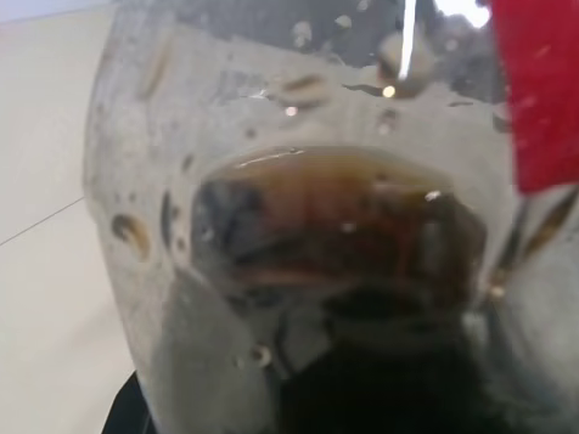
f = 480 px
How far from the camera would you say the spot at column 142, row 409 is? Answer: 6.5 cm
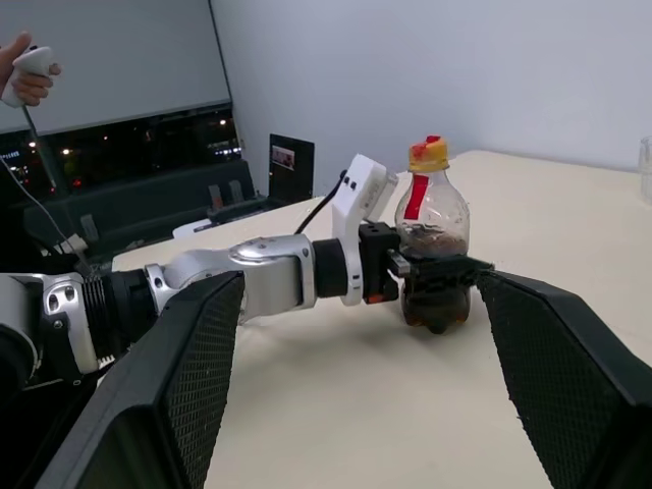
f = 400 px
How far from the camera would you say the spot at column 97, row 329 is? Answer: 25.9 cm
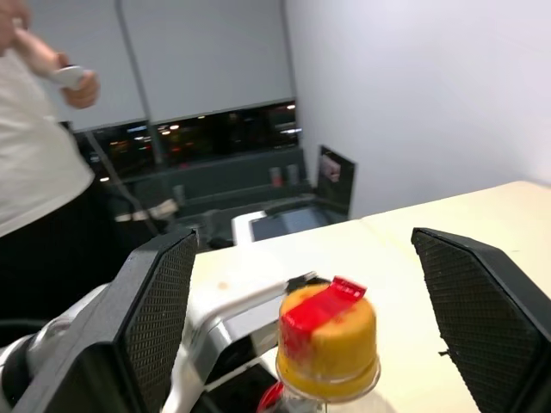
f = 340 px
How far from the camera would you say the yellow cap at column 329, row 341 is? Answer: 10.3 cm
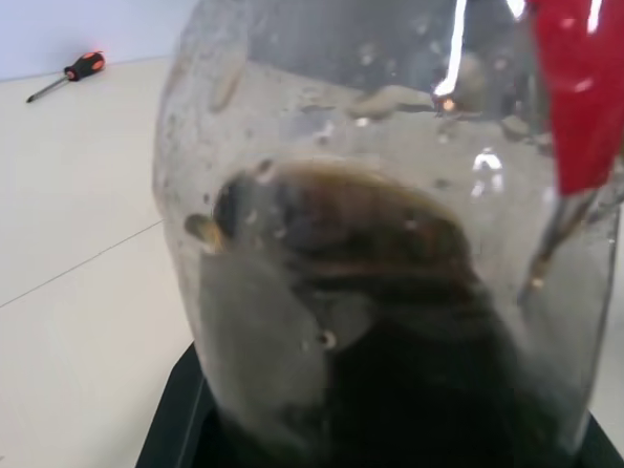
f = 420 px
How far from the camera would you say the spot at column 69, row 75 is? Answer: 55.9 cm
